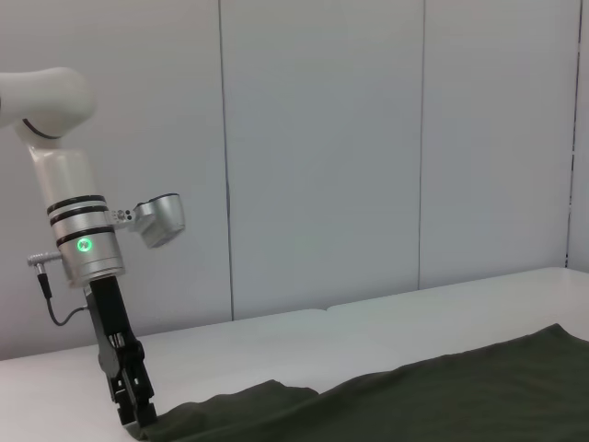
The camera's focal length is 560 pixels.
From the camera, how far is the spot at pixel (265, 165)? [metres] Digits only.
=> 0.93
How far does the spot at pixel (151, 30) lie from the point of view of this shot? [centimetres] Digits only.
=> 82
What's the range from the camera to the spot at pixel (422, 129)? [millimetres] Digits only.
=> 1052
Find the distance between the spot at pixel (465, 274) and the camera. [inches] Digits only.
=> 46
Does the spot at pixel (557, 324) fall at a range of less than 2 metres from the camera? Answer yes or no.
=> yes
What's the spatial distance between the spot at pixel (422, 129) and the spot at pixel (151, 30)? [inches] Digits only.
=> 20
